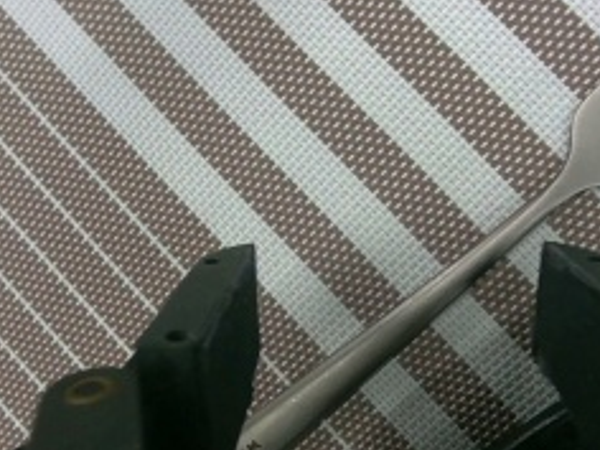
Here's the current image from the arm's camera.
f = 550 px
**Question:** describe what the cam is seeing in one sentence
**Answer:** A metal utensil, likely a spoon or fork, lies diagonally on a brown and white striped woven surface, with dark gripper fingers at the bottom left and right.

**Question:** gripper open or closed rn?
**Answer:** Open

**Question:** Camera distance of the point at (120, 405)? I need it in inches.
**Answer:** 2.5in.

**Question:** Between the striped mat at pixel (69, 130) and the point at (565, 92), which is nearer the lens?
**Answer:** The point at (565, 92).

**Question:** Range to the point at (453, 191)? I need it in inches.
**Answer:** 5.0in.

